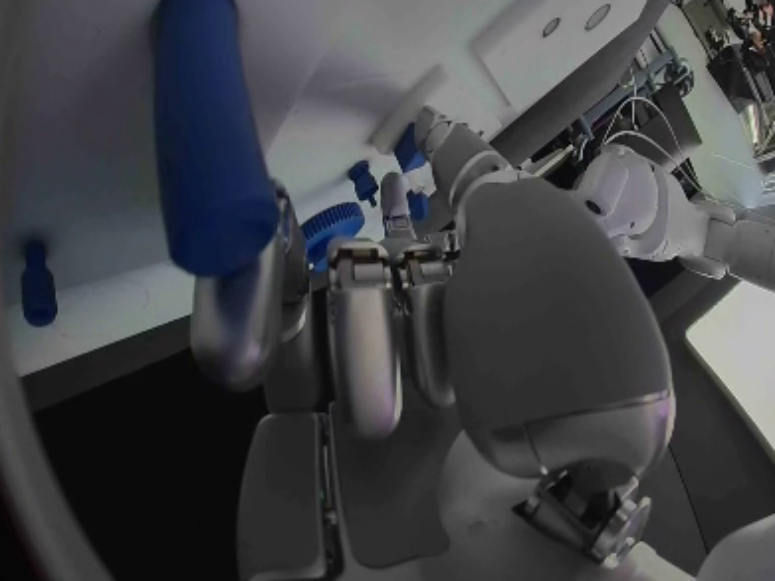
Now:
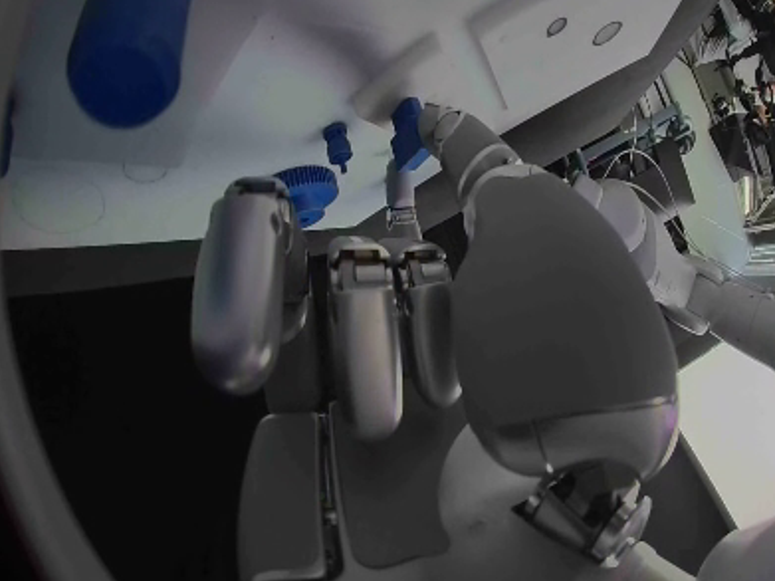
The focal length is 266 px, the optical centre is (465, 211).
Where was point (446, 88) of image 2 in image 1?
[457, 106]
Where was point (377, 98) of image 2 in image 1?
[394, 133]
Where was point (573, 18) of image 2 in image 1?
[566, 15]
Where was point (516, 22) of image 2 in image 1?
[514, 36]
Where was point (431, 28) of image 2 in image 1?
[437, 61]
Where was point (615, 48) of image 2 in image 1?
[606, 26]
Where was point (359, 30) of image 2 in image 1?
[374, 82]
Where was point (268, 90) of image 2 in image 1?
[296, 154]
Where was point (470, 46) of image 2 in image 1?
[474, 64]
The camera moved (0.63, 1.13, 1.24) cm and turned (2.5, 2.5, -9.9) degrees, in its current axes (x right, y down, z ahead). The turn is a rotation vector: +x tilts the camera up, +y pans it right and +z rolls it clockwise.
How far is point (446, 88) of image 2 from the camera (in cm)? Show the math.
In image 1: (457, 106)
Lens distortion: too large to triangulate
Depth by eye ≈ 13.9 cm
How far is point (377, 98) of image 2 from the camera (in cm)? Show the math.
In image 1: (394, 133)
Lens distortion: too large to triangulate
Depth by eye ≈ 11.8 cm
